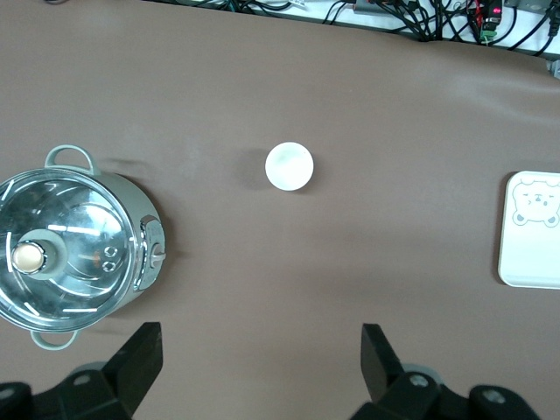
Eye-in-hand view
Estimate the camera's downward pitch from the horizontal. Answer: 87°.
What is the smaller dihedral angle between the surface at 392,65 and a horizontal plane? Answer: 0°.
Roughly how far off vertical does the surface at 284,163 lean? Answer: 87°.
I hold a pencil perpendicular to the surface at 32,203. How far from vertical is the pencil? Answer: 74°.
